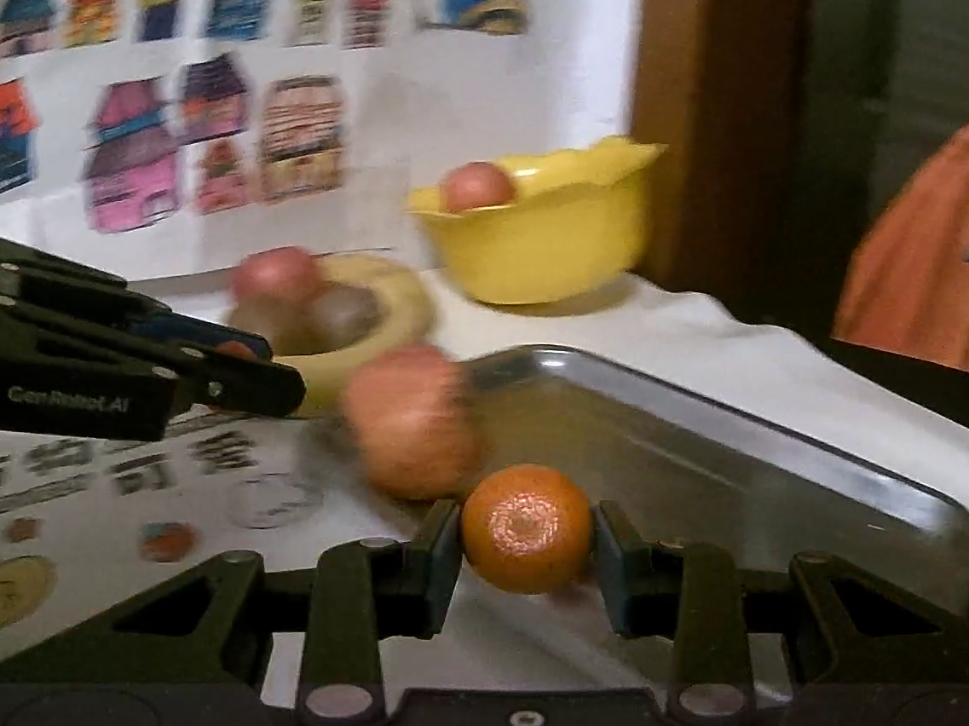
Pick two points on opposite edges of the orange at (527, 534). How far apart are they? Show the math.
Actual size: about 2.9 cm
Opposite edges: (527, 463), (527, 594)
Apparent size = 594 - 463 = 131 px
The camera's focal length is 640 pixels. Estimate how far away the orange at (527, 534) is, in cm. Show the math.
Depth = focal length * actual size / apparent size = 640 * 2.9 / 131 = 14.2 cm
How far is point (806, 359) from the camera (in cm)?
47.8
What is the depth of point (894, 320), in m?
0.747
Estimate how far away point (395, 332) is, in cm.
36.9
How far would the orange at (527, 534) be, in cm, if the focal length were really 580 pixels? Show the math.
Depth = focal length * actual size / apparent size = 580 * 2.9 / 131 = 12.8 cm
